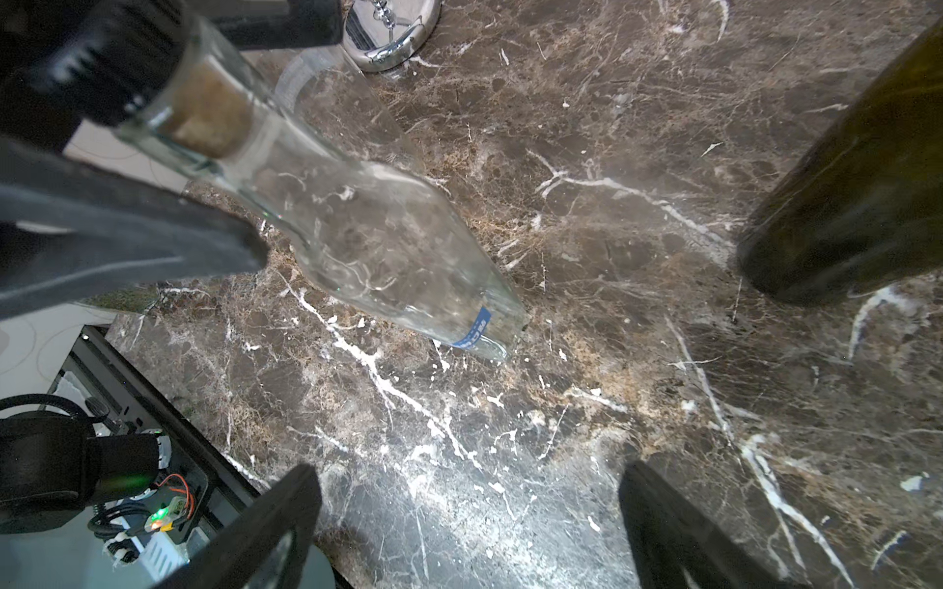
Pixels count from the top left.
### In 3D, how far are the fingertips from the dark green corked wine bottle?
20.3 centimeters away.

